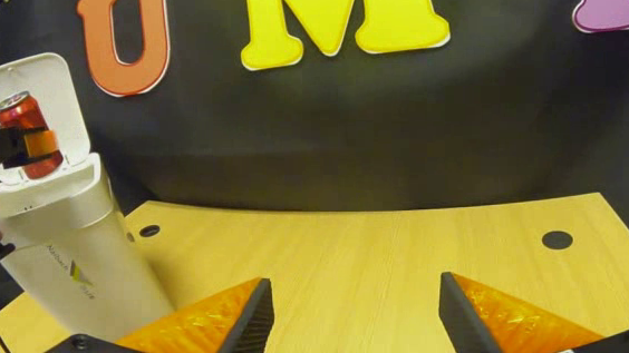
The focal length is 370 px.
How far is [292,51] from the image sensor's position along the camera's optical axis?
54.4cm

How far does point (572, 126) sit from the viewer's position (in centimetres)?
48.5

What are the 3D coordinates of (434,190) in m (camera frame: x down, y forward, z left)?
(0.035, 0.644, -0.224)

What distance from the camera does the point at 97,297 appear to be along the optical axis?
0.392 meters

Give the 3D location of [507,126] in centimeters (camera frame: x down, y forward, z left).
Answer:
(-8.6, 51.9, -31.8)

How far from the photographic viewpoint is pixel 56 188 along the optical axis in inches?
18.21

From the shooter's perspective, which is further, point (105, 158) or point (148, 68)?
point (105, 158)

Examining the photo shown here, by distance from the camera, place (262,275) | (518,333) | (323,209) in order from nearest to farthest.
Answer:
(518,333) < (262,275) < (323,209)

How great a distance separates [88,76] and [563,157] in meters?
1.049

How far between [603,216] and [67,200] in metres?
0.812

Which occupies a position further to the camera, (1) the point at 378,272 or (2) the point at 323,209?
(2) the point at 323,209

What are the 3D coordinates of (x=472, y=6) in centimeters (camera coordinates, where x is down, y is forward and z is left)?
(-27.8, 42.5, -22.8)

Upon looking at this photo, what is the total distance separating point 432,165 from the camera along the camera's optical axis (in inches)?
23.82

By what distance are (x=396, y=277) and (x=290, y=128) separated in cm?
33.9

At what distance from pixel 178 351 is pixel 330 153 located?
1.823ft

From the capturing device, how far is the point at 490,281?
0.464m

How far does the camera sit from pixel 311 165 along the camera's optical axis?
666 millimetres

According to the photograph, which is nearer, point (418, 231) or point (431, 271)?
point (431, 271)

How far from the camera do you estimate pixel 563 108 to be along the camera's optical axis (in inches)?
18.55

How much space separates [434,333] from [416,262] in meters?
0.165

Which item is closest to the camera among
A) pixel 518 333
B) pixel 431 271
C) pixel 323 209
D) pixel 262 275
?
pixel 518 333

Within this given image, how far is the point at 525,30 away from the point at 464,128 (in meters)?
0.209

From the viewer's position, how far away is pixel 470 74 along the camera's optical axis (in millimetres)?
482
